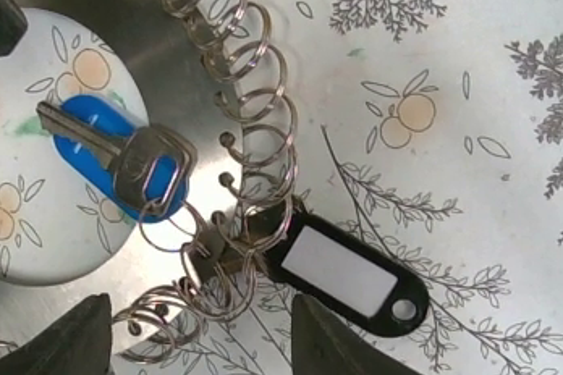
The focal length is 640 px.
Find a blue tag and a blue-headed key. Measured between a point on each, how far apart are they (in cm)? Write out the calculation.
Blue tag: pixel (86, 107), depth ≈ 19.2 cm
Blue-headed key: pixel (141, 167), depth ≈ 18.5 cm
Offset in the image plane ≈ 2.6 cm
Depth offset = 19.2 - 18.5 = 0.7 cm
Total distance = √(offset in the image plane² + depth offset²) = √(2.6² + 0.7²) = 2.7 cm
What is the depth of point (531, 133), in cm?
16.4
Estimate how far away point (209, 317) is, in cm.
19.8
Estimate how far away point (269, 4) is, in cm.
17.4
